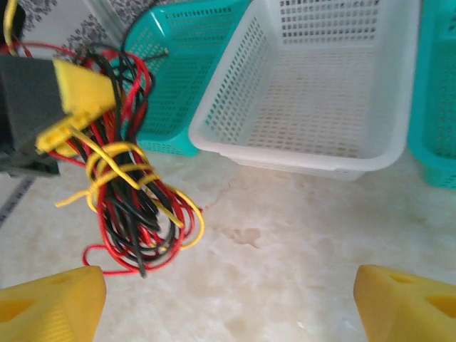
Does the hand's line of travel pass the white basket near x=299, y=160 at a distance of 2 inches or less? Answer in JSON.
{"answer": false}
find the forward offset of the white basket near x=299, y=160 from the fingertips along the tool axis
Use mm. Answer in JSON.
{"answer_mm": 220}
